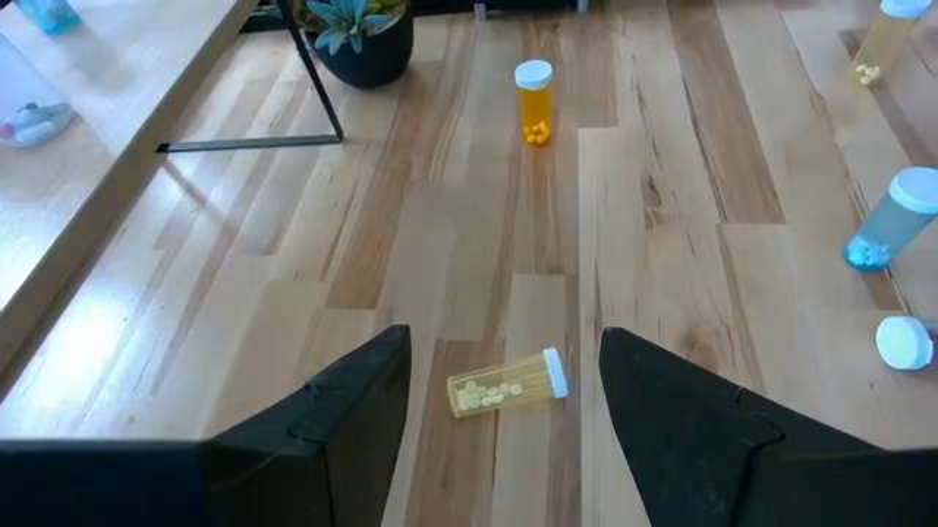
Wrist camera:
[request] If the wrist camera were rolled a half turn about its viewing axis before the shot, which side of the potted plant would the pale yellow bottle at (884, 44) appear on, left or right?
[reply] left
[request] From the camera's angle, does the yellow-orange bottle at (535, 70) head right if it's pushed at the pale yellow bottle at (884, 44)?
[reply] yes
[request] Suppose the yellow-orange bottle at (535, 70) is centered in the frame; which way should the camera turn to center the potted plant instead, right or left?
[reply] left
